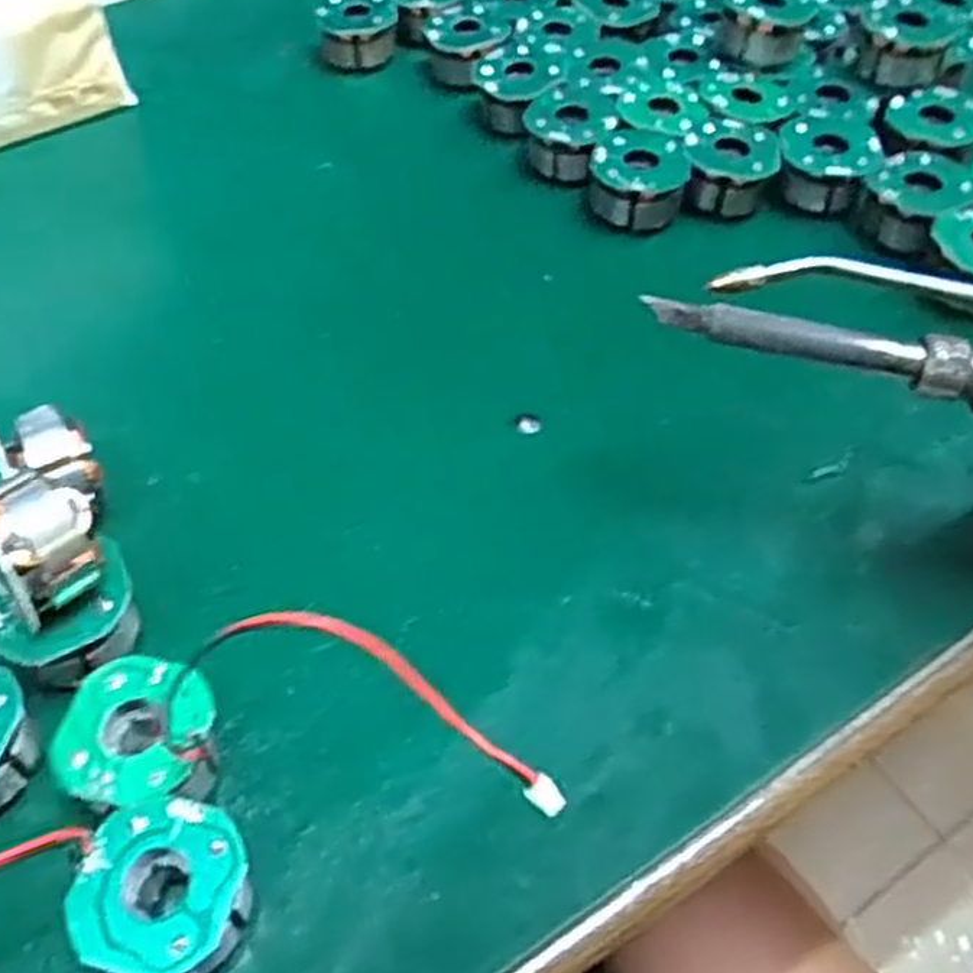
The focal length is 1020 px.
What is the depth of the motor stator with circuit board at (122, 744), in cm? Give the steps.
Opposite edges: (49, 745), (214, 745)
Physical span: about 3.5 cm
Span in the image = 214 - 49 = 165 px
Depth = focal length * physical span / span in the image = 1020 * 3.5 / 165 = 21.6 cm
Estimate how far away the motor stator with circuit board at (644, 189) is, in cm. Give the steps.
Opposite edges: (637, 130), (637, 235)
Physical span: about 3.5 cm
Span in the image = 235 - 130 = 105 px
Depth = focal length * physical span / span in the image = 1020 * 3.5 / 105 = 34.0 cm
